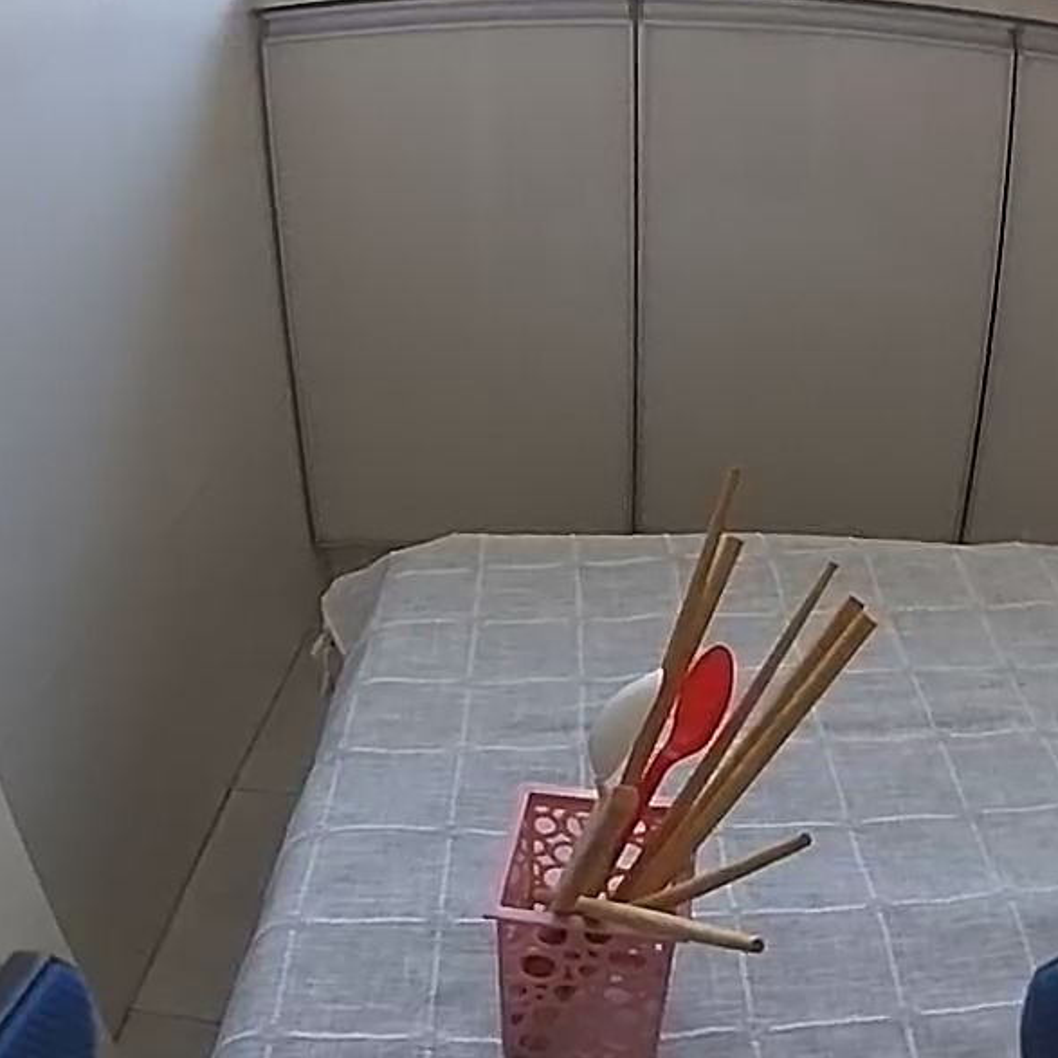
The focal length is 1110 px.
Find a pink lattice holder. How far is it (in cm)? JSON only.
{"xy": [579, 992], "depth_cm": 41.4}
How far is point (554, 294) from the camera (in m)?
1.117
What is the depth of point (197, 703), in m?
0.970
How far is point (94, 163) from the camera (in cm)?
71.0
